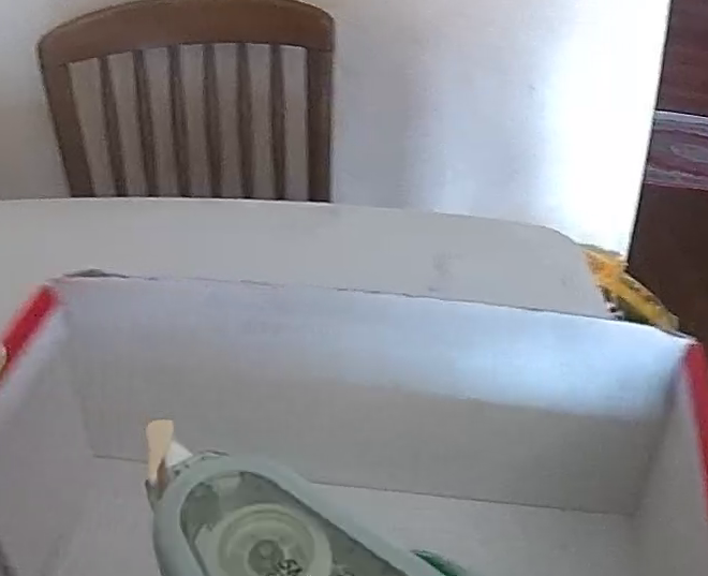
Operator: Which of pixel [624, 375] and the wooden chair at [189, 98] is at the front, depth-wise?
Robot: pixel [624, 375]
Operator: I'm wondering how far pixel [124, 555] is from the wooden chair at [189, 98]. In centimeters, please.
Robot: 99.9 centimeters
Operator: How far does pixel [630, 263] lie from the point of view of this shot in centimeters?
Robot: 203.1 centimeters
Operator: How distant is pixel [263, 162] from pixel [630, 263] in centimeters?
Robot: 115.7 centimeters
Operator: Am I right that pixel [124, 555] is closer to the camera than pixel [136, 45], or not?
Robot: yes
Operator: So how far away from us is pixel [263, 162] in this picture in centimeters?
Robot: 127.6 centimeters
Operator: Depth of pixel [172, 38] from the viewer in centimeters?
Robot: 115.2 centimeters
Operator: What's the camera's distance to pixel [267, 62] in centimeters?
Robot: 119.6 centimeters
